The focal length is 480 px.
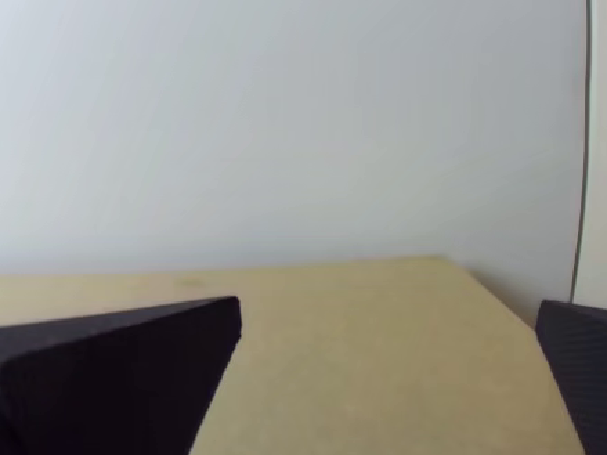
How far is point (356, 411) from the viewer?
12.07 inches

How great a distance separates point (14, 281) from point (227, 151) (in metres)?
0.33

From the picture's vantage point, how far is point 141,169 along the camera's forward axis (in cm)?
56.6

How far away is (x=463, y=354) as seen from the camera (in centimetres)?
36.1

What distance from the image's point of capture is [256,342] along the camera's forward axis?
404 mm

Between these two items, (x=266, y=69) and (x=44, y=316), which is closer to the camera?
(x=44, y=316)

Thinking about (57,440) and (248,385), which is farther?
(248,385)

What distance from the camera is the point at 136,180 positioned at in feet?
1.87

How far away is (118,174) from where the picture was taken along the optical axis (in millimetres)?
564

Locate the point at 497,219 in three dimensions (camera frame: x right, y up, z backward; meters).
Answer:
(0.275, 0.010, -0.641)

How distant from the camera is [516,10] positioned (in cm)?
56.4

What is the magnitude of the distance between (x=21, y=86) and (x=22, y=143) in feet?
0.24

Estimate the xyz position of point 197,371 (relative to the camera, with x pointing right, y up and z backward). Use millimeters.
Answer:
(-22, -29, -91)

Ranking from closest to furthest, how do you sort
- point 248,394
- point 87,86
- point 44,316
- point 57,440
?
1. point 57,440
2. point 248,394
3. point 44,316
4. point 87,86

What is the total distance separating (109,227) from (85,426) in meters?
0.56

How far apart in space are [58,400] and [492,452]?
0.27 meters

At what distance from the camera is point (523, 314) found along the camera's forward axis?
691mm

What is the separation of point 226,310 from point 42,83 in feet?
1.83

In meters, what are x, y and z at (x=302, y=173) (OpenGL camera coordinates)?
(-0.002, 0.067, -0.592)

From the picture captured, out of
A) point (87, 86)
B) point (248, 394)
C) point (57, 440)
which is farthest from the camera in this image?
point (87, 86)

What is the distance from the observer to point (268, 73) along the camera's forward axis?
55.4 cm

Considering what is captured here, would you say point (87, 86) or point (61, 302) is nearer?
point (61, 302)

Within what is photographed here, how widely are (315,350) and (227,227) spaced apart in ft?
0.84
